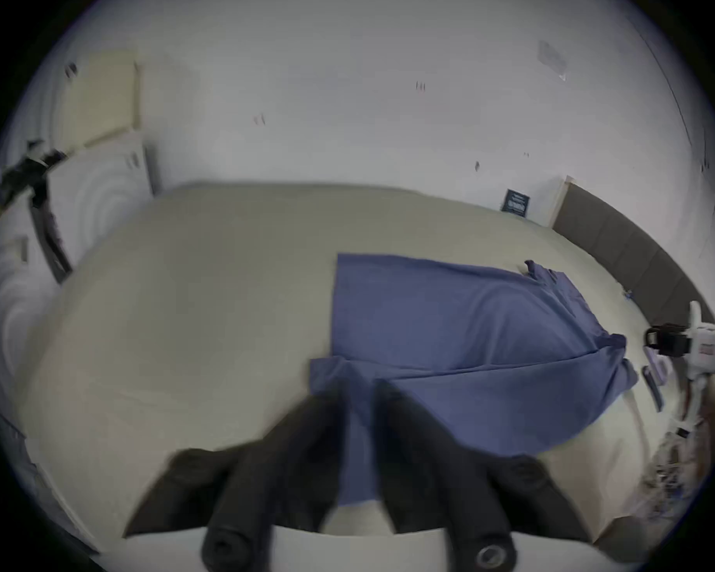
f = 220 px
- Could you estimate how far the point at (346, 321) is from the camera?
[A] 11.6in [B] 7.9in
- A
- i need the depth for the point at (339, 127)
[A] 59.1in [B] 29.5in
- B
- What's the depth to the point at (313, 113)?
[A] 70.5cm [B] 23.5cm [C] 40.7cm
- A
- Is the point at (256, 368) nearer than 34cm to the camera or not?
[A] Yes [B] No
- A
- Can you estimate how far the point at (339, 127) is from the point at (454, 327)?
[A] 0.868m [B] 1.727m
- A
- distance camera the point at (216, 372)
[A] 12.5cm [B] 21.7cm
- B
